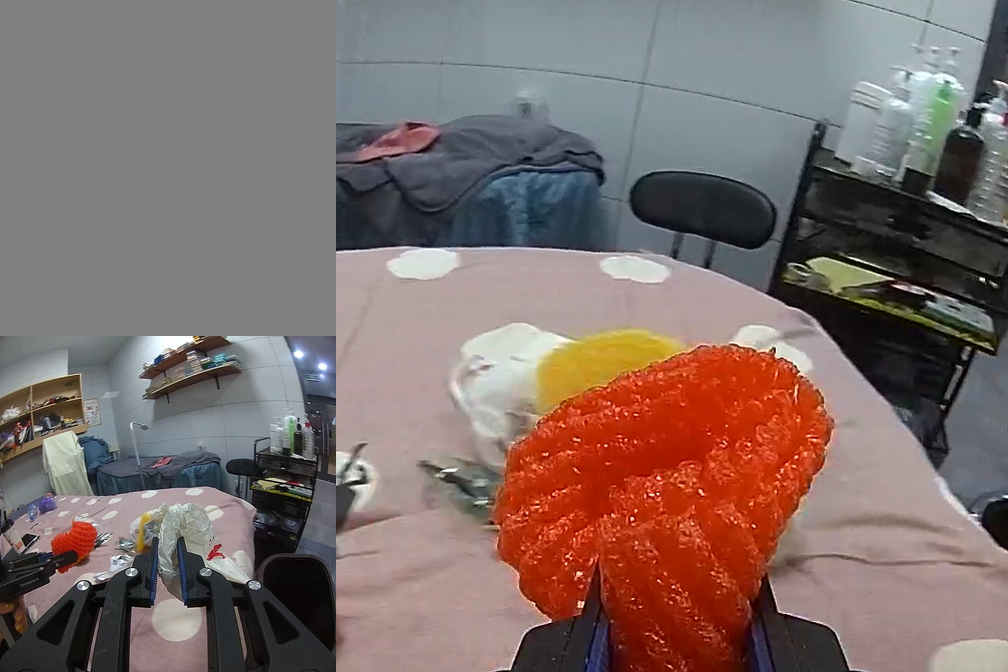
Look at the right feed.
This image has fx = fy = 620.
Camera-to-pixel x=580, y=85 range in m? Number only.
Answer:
1.43
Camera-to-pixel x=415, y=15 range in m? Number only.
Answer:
1.48
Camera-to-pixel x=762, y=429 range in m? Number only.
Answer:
0.12
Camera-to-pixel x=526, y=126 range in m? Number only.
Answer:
1.23
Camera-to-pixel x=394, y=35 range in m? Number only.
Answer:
1.52
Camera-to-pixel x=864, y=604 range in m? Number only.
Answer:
0.24
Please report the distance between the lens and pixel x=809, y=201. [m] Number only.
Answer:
0.91
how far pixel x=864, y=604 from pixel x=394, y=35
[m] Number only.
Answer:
1.85
